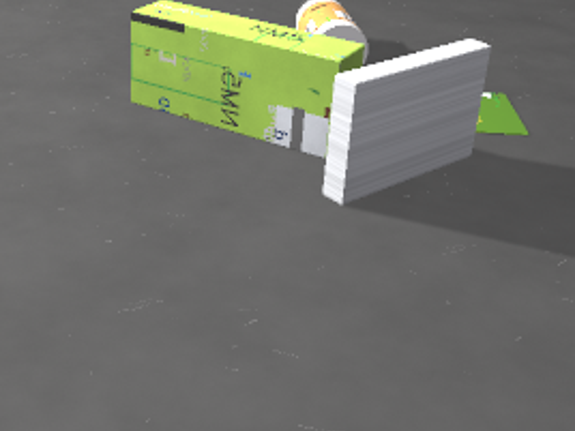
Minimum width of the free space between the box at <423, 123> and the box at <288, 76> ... 3.6 centimeters
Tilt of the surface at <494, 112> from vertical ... 90 degrees
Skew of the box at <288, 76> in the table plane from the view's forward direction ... 65 degrees
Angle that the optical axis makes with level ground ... 30 degrees
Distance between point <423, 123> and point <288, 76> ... 10.2 centimeters
